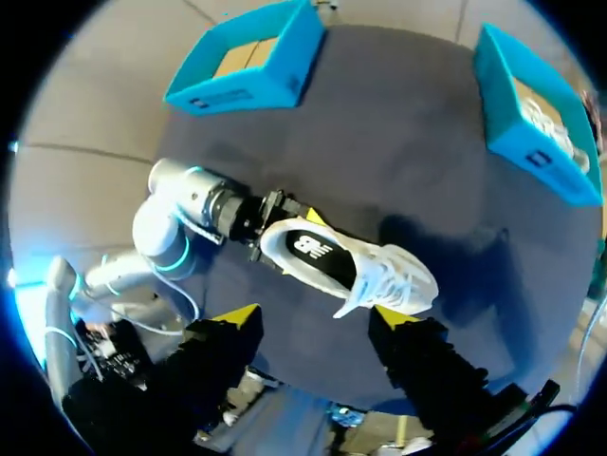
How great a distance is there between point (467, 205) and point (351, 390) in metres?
0.464

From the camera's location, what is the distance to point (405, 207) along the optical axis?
1.046 feet

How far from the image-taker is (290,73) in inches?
11.79

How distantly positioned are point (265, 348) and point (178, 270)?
0.268 meters

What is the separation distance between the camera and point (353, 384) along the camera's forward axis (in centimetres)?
35.3

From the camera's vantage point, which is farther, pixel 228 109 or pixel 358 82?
pixel 228 109

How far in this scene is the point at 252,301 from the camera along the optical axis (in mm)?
414

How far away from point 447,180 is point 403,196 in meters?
0.091

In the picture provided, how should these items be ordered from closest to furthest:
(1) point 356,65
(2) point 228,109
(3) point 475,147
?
(3) point 475,147 < (1) point 356,65 < (2) point 228,109

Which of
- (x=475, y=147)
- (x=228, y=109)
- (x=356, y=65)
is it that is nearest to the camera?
(x=475, y=147)

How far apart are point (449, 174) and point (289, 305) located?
0.400m

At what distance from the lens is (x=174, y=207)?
0.976 feet

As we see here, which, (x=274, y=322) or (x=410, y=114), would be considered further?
(x=274, y=322)

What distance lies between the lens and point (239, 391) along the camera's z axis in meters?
1.461

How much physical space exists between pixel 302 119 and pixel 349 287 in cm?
33.9

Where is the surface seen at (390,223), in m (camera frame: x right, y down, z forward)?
(0.127, -0.017, 0.328)

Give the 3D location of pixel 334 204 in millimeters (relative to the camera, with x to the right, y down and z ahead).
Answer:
(32, -52, 354)

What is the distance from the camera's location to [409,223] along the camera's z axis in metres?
0.318

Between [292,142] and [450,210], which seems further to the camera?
[292,142]

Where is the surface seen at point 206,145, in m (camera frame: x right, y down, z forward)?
(-0.301, -0.239, 0.447)

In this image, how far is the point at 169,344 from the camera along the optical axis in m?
0.954

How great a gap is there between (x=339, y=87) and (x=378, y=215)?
28.4cm

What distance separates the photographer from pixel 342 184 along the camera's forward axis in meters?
0.349
